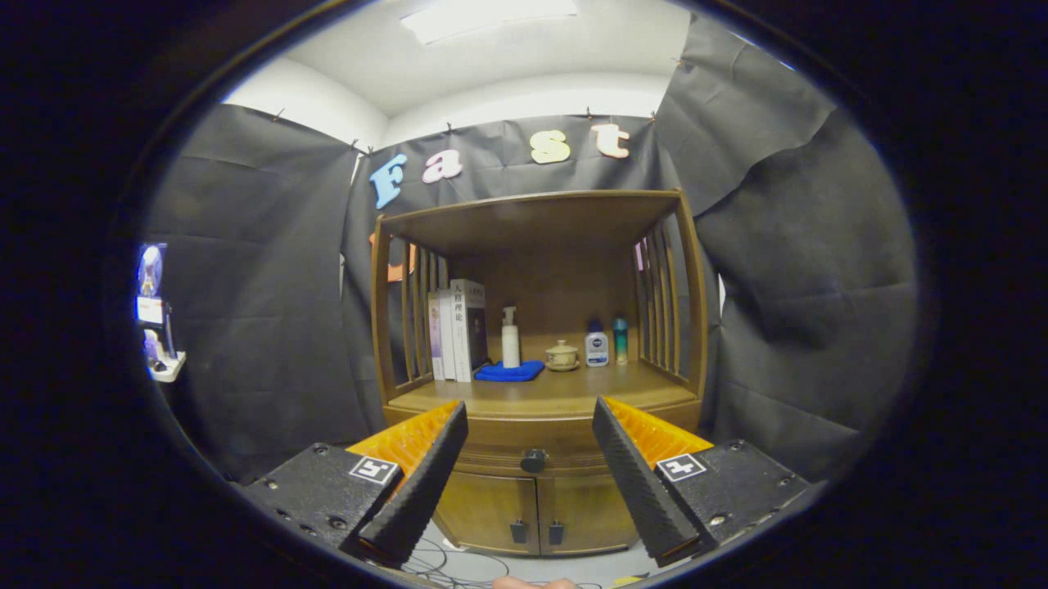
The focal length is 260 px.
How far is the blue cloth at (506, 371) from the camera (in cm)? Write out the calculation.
Physical span ≈ 14.8 cm
Edges: (477, 372), (540, 370)
Span in the image = √((540 - 477)² + (372 - 370)²) = 63 px
Depth = focal length × physical span / span in the image = 260 × 14.8 / 63 = 61.1 cm
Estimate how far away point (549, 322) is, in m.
0.702
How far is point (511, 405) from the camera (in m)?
0.415
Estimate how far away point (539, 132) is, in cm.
108.2
